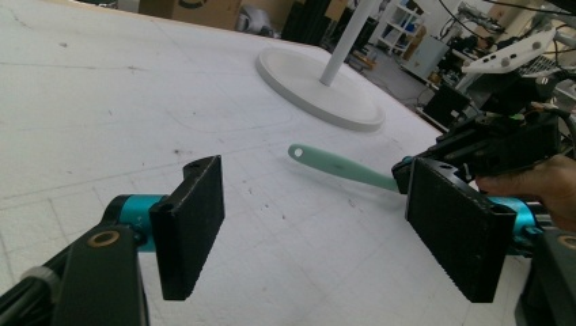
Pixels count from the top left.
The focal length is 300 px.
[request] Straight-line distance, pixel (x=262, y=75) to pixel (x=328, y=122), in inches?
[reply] 4 in.
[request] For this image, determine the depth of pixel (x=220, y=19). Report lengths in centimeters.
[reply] 183 cm.
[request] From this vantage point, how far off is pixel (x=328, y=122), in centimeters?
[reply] 36 cm.
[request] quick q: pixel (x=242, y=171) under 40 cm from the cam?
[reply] Yep.
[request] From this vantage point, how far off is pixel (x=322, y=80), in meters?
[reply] 0.44 m.
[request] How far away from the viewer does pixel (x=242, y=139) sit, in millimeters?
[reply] 257 mm.
